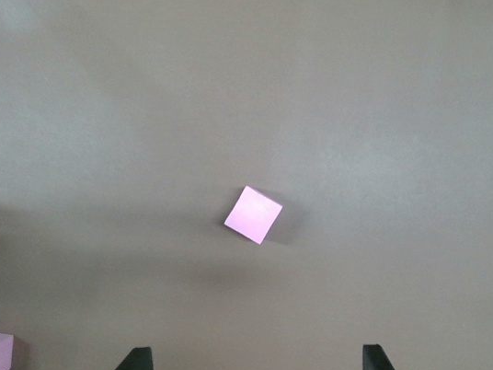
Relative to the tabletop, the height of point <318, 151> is 0 millimetres.
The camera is 553 millimetres above the tabletop.
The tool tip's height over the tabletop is 396 millimetres.
